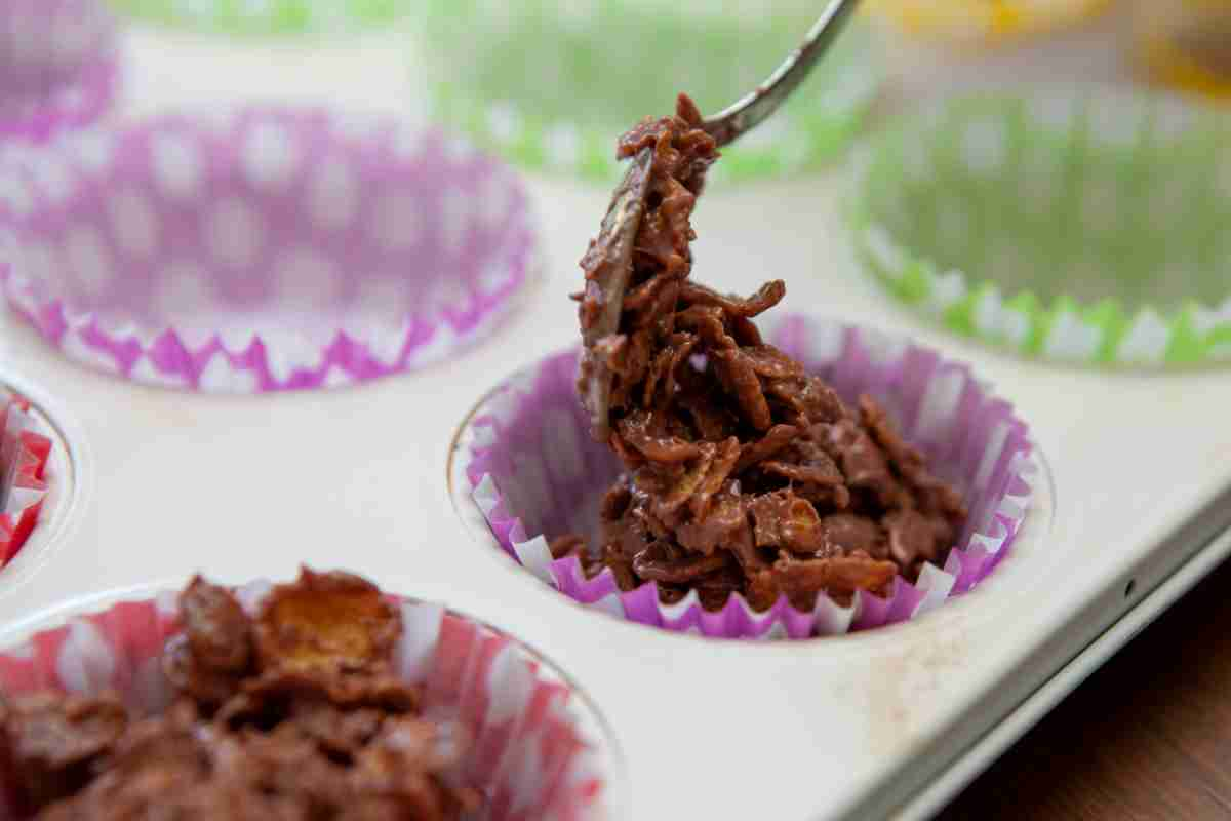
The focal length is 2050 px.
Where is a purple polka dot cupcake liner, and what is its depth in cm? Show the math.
Location: (574, 471)
Endpoints: (472, 492), (1033, 467)
Apparent span = √((1033 - 472)² + (492 - 467)²) = 562 px
True span ≈ 7.2 cm
Depth = focal length · true span / apparent span = 2050 · 7.2 / 562 = 26.3 cm
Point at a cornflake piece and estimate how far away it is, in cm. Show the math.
Location: (326, 625)
Endpoints: (256, 624), (400, 625)
Apparent span = √((400 - 256)² + (625 - 624)²) = 144 px
True span ≈ 1.5 cm
Depth = focal length · true span / apparent span = 2050 · 1.5 / 144 = 21.4 cm
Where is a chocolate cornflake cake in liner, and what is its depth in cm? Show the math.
Location: (740, 446)
Endpoints: (533, 368), (1005, 550)
Apparent span = √((1005 - 533)² + (550 - 368)²) = 506 px
True span ≈ 5.9 cm
Depth = focal length · true span / apparent span = 2050 · 5.9 / 506 = 23.9 cm
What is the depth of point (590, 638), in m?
0.224
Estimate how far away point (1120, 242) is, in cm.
33.0
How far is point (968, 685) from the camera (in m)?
0.220
